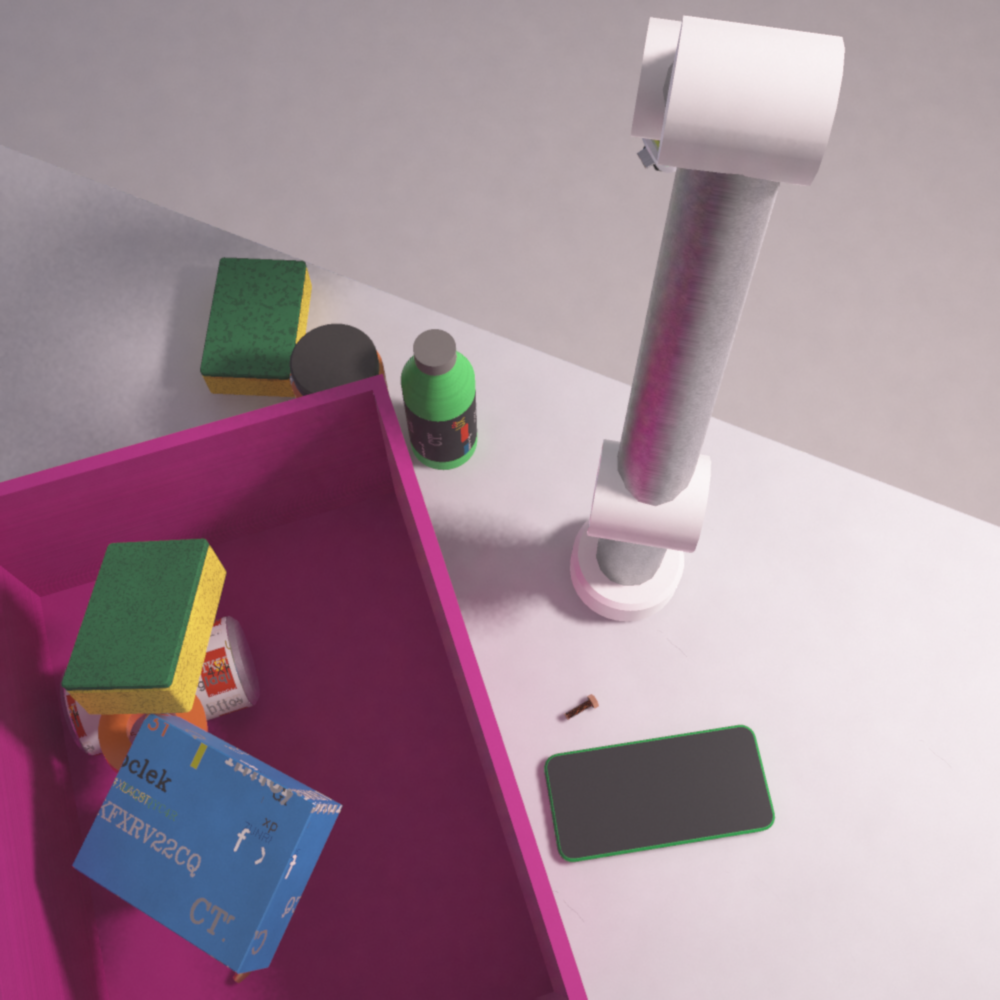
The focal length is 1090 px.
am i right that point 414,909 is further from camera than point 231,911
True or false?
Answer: True.
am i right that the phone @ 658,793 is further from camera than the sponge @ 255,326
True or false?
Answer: False.
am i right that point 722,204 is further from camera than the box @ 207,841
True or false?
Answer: False.
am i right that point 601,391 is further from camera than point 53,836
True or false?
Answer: True.
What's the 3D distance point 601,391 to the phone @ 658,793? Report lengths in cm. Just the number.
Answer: 32.8
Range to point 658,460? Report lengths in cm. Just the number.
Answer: 64.3
